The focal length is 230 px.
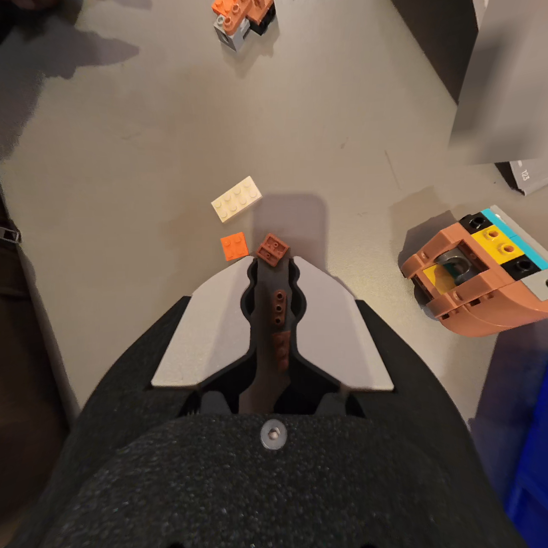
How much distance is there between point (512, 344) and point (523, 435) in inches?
1.99

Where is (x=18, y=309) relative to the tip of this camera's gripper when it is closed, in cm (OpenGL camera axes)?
(-20.3, -3.7, -3.9)

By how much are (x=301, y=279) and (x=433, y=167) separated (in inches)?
4.16

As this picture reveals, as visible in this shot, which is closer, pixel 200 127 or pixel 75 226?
pixel 200 127

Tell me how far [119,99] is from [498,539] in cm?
27.1

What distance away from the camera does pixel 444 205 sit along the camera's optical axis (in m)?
0.133

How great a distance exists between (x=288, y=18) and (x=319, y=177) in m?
0.104

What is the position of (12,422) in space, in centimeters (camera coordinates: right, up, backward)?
(-17.8, -10.1, -15.7)

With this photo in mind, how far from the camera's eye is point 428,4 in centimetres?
13.1

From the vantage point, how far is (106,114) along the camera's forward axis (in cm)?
17.5

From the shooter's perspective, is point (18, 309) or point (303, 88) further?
point (18, 309)

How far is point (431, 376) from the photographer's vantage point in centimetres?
6.7

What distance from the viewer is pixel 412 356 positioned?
0.239 feet

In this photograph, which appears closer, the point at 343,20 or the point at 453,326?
the point at 453,326

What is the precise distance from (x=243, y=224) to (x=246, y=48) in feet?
0.380

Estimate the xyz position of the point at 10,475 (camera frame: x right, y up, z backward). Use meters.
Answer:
(-0.171, -0.131, -0.149)

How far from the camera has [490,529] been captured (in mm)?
42

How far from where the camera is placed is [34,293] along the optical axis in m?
0.193

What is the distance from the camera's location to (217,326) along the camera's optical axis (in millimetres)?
81

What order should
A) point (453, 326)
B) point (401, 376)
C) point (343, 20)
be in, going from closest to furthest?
point (401, 376) < point (453, 326) < point (343, 20)

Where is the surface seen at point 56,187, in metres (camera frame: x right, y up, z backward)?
(-0.176, 0.070, -0.186)

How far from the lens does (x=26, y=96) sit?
0.189m

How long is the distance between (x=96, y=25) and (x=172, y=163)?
0.411ft

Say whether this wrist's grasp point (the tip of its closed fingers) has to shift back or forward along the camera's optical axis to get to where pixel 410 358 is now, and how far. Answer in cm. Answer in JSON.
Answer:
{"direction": "back", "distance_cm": 7.2}

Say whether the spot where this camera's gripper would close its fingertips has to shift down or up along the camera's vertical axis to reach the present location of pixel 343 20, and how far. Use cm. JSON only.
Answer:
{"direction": "up", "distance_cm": 14.6}

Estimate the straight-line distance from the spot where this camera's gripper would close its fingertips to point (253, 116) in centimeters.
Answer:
9.8

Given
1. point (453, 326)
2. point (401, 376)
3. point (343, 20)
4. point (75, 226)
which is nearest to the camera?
point (401, 376)
